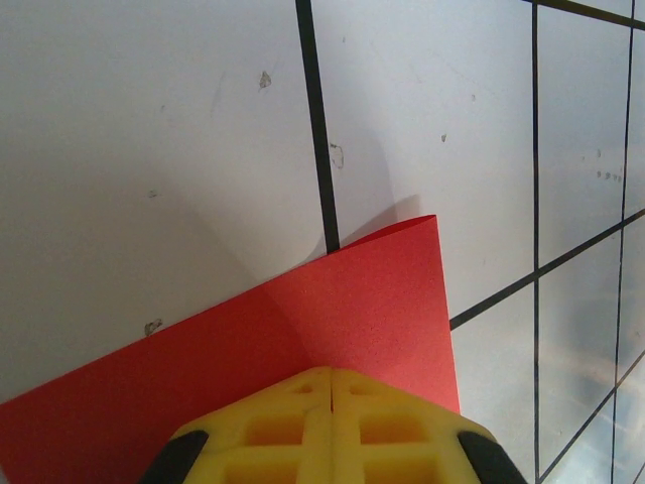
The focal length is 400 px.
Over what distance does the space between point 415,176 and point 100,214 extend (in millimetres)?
76

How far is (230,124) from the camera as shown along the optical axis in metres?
0.074

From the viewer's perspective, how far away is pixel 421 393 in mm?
113

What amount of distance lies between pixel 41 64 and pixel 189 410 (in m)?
0.061

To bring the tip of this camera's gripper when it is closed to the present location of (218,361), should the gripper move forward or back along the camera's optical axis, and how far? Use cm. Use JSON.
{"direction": "back", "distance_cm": 1.7}

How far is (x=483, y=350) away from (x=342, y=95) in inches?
3.93

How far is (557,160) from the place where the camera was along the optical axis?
0.520 feet

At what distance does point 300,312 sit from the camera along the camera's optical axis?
0.087 m

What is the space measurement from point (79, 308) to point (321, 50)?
0.223 ft

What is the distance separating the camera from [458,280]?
12.4 centimetres

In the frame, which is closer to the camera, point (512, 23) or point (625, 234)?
point (512, 23)

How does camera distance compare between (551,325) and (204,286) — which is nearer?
(204,286)

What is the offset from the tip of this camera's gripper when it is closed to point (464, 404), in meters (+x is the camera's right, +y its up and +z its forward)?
(0.047, -0.020, 0.040)

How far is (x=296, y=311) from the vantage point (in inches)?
3.39

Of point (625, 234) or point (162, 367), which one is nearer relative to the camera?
point (162, 367)

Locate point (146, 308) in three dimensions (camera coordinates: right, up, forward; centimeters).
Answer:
(-3.0, -1.1, 6.8)

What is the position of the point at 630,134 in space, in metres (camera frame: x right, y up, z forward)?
(0.163, 0.058, 0.207)

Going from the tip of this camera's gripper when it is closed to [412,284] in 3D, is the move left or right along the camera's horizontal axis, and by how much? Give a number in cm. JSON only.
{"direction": "right", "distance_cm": 2.3}

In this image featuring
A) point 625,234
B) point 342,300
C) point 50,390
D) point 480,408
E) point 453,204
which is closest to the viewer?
point 50,390

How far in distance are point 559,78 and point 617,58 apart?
2.46 inches

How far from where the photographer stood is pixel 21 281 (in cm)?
5.7

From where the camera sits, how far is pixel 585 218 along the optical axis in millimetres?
182

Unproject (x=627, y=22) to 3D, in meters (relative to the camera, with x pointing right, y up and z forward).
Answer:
(0.146, 0.106, 0.189)

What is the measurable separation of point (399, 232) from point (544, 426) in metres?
0.140

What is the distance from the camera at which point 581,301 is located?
18.9cm

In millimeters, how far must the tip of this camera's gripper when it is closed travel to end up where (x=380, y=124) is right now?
65

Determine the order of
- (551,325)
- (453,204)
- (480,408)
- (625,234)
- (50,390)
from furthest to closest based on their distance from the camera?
(625,234) → (551,325) → (480,408) → (453,204) → (50,390)
